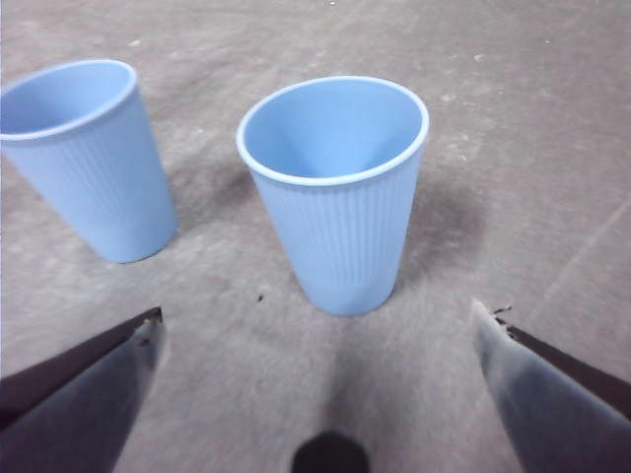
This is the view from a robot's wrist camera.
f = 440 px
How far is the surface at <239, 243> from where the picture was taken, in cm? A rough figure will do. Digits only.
30
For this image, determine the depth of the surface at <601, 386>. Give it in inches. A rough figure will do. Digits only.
3
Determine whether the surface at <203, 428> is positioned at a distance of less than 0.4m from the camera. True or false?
true
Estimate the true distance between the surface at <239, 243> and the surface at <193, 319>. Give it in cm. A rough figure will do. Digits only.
6
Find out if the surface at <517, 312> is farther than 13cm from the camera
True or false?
true
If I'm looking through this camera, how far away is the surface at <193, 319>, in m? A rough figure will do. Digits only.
0.26
